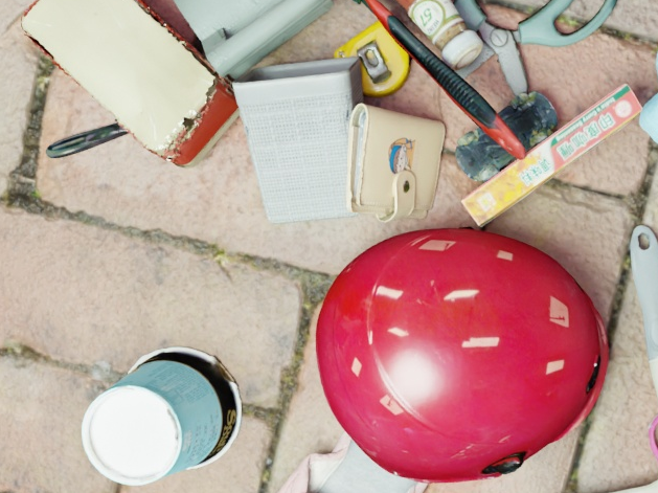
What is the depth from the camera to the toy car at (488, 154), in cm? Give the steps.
Opposite edges: (460, 168), (550, 102)
Actual size parallel to the image plane ~ 9.4 cm
Size in the image = sqrt((550 - 460)**2 + (168 - 102)**2) = 112 px
Focal length ~ 960 px
Depth = focal length * actual size / size in the image = 960 * 9.4 / 112 = 80.6 cm
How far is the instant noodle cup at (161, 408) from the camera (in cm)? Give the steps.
Opposite edges: (82, 419), (241, 418)
Actual size parallel to the image plane ~ 13.1 cm
Size in the image = sqrt((241 - 82)**2 + (419 - 418)**2) = 159 px
Depth = focal length * actual size / size in the image = 960 * 13.1 / 159 = 79.1 cm
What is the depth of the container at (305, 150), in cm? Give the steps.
Opposite edges: (294, 62), (294, 222)
Actual size parallel to the image plane ~ 12.8 cm
Size in the image = 222 - 62 = 160 px
Depth = focal length * actual size / size in the image = 960 * 12.8 / 160 = 76.8 cm
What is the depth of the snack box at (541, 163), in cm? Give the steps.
Opposite edges: (469, 215), (636, 95)
Actual size parallel to the image plane ~ 16.6 cm
Size in the image = sqrt((636 - 469)**2 + (215 - 95)**2) = 206 px
Depth = focal length * actual size / size in the image = 960 * 16.6 / 206 = 77.4 cm
